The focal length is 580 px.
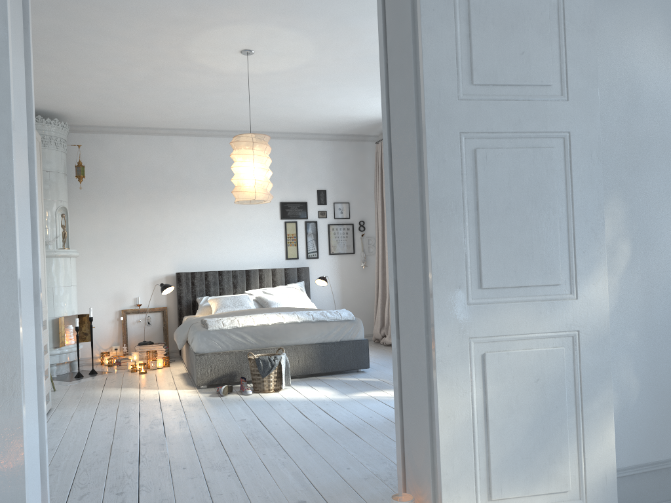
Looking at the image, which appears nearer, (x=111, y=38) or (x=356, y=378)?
(x=111, y=38)

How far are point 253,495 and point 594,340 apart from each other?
1641 millimetres

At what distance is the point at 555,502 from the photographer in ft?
6.81

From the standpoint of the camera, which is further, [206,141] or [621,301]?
[206,141]

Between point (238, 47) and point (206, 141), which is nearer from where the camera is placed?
point (238, 47)

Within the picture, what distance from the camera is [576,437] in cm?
209

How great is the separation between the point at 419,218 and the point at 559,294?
57 cm

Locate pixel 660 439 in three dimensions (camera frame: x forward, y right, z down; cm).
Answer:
(240, 134, 73)

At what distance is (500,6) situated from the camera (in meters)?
2.06

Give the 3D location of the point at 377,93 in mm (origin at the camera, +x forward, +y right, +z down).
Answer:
(6060, 441, -1755)

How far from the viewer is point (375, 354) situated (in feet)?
22.1

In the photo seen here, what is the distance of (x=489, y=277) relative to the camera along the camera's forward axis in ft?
6.69

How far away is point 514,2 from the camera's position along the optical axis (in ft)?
6.79

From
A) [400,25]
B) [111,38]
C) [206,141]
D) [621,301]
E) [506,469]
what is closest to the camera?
[506,469]

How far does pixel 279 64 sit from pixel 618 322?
3731mm

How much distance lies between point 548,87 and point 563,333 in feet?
2.92

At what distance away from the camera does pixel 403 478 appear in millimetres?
2321

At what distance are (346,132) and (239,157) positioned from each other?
3.41 meters

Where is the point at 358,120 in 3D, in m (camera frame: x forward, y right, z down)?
(7.15, 0.28, -1.74)

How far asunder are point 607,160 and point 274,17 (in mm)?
2684

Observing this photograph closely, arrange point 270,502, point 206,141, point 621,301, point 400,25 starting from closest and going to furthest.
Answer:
point 400,25
point 621,301
point 270,502
point 206,141

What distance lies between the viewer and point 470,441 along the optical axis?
2017 mm

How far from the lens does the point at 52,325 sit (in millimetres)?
6072
